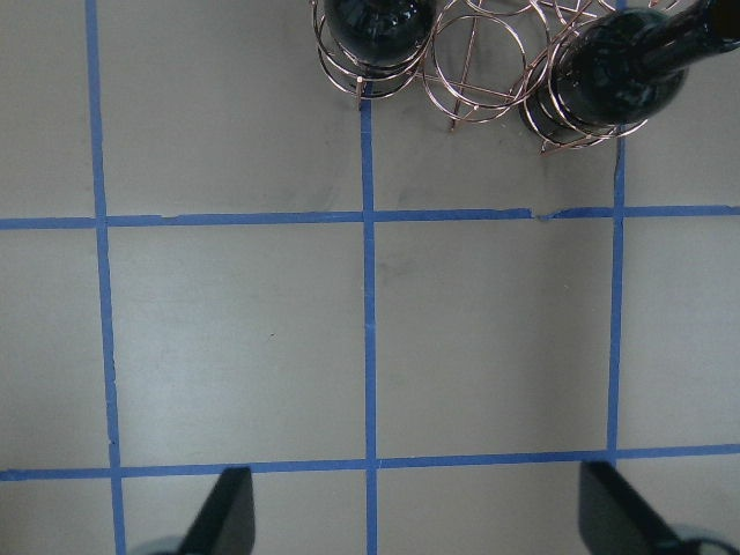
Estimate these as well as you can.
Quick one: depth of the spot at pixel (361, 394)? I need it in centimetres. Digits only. 51
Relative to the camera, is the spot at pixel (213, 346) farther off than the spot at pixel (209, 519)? yes
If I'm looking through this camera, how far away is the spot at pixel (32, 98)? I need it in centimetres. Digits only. 47
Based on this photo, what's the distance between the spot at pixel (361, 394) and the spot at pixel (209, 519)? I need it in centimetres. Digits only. 40
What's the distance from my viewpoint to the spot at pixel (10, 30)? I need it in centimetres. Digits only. 47
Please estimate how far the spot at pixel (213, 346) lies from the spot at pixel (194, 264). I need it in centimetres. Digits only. 8
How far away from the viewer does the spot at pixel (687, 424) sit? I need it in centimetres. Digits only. 53
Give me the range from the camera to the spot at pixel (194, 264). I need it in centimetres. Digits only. 49
